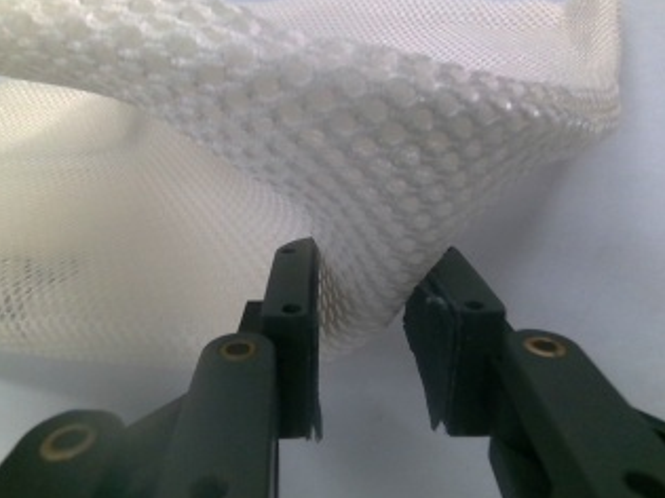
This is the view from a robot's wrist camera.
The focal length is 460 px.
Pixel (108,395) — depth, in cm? The camera sees pixel (108,395) at a depth of 16.0cm.
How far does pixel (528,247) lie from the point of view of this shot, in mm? The depth of pixel (528,247) is 170mm.
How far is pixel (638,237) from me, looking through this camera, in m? The camera sees pixel (638,237) at a depth of 0.164m.
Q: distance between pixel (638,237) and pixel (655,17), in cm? The distance from pixel (638,237) to pixel (655,17) is 15.3cm.
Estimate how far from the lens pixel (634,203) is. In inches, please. The camera is separated from pixel (634,203) by 6.8in.
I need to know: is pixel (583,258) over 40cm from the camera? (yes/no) no
